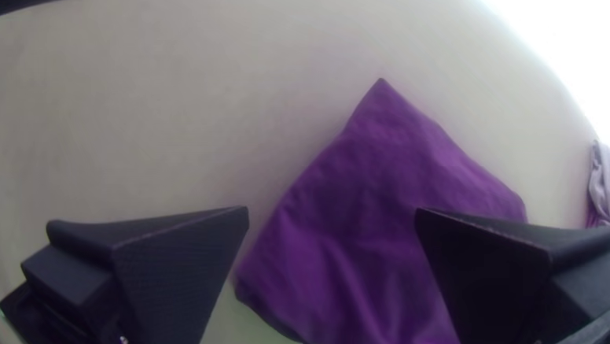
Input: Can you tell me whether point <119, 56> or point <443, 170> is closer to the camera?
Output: point <443, 170>
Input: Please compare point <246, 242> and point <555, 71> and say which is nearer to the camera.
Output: point <246, 242>
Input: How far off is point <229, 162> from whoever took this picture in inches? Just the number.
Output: 7.6
